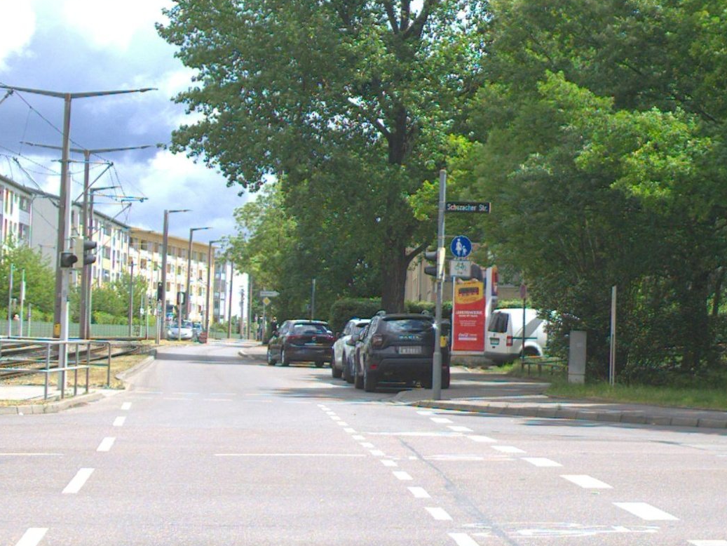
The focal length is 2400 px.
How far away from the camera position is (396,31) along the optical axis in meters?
79.3

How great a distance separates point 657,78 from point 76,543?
35.1 m

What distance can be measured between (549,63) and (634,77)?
9.57 feet

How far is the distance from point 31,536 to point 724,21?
3100cm

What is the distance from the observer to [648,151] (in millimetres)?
43269

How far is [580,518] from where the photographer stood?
1674 centimetres

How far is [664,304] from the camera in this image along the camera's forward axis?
4764 cm

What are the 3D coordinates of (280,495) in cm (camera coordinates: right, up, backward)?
(-64, -170, -1846)

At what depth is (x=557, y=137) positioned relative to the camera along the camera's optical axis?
163 ft

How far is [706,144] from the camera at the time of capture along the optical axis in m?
42.0

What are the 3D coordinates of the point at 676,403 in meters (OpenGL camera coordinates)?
(5.23, -2.16, -40.13)

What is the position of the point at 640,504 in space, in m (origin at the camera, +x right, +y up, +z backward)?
(2.08, -1.73, -18.01)

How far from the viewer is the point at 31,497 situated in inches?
707

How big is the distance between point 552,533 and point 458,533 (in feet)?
2.03

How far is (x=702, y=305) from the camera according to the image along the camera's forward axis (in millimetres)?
48739

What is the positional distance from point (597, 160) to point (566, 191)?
1678 mm

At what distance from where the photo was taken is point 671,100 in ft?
158

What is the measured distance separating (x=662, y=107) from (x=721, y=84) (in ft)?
5.07
